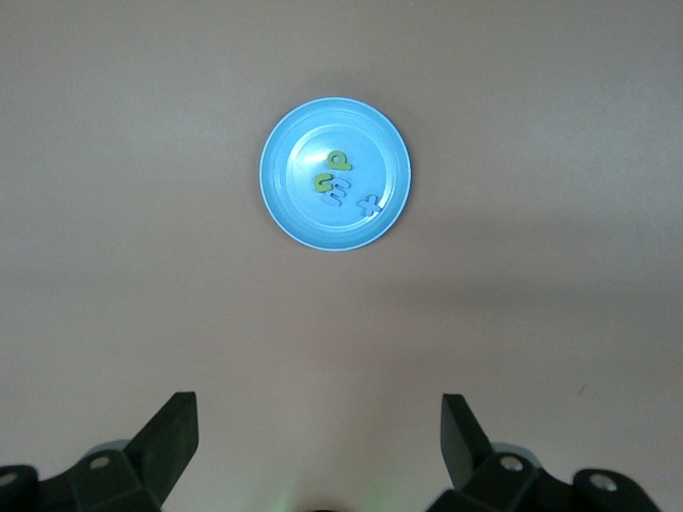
[request] my fingertips and the blue plate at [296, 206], less than 8 inches apart? Answer yes or no.
[reply] no
